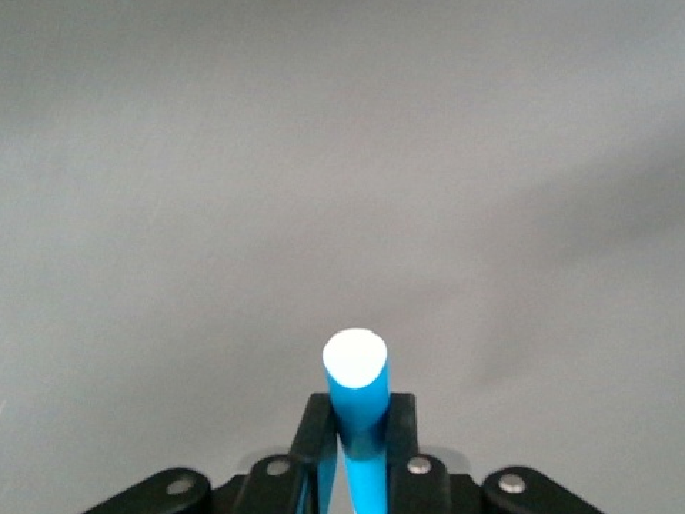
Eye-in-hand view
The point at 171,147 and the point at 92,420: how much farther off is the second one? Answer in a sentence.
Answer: The additional distance from the camera to the point at 92,420, beyond the point at 171,147, is 2.4 in.
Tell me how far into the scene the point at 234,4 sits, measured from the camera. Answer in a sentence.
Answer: Along the camera's viewing axis, the point at 234,4 is 10.4 in out.
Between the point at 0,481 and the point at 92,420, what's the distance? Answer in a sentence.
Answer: The Euclidean distance from the point at 0,481 to the point at 92,420 measures 3.2 in.
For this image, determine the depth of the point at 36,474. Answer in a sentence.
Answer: The point at 36,474 has a depth from the camera of 14.5 in.
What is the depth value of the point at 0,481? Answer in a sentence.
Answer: The point at 0,481 appears at a camera distance of 14.6 in.
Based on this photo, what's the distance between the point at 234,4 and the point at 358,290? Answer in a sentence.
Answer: In the real scene, the point at 234,4 and the point at 358,290 are separated by 6.3 in, point to point.
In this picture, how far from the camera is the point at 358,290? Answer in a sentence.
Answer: The estimated depth of the point at 358,290 from the camera is 12.2 in.
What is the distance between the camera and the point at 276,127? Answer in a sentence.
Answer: In this image, the depth of the point at 276,127 is roughly 11.2 in.
